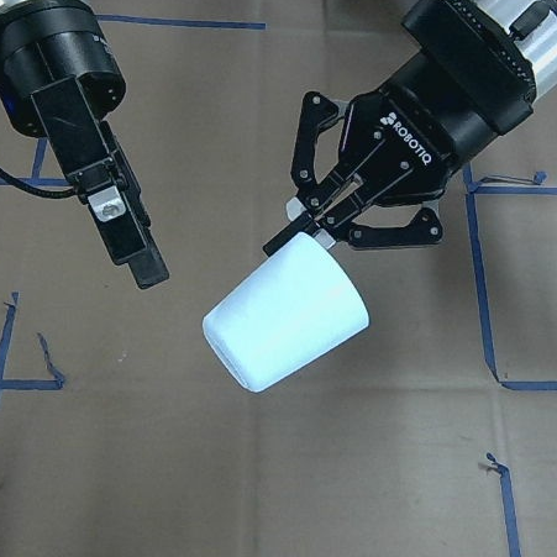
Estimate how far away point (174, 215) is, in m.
0.95
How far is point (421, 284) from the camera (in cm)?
91.7
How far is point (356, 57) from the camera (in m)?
1.08
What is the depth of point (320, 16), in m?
1.10
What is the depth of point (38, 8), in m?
0.52
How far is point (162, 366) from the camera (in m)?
0.86
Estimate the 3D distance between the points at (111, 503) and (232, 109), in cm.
47.1
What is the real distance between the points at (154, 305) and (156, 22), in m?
0.40
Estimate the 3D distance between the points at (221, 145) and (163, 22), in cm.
20.8
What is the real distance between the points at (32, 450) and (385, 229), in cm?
45.9
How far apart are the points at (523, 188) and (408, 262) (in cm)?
17.0
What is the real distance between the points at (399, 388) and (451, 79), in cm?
41.4
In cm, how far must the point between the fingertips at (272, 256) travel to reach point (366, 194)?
7.3
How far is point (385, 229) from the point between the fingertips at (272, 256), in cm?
7.5
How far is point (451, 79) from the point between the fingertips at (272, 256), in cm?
15.7
